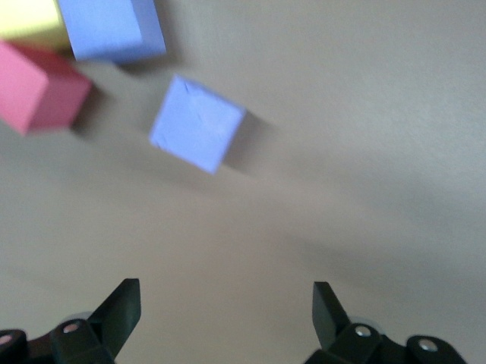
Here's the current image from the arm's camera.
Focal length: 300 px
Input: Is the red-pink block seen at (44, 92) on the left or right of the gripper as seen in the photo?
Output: In the photo, the red-pink block seen at (44, 92) is found to the left of the gripper.
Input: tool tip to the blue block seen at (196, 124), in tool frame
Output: In the end effector's own frame, reaching the blue block seen at (196, 124) takes a move of 3.1 cm to the left, 10.5 cm up and 9.2 cm forward.
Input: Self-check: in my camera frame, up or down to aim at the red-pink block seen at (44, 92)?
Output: In the wrist camera frame, the gripper points at the red-pink block seen at (44, 92) by going up.
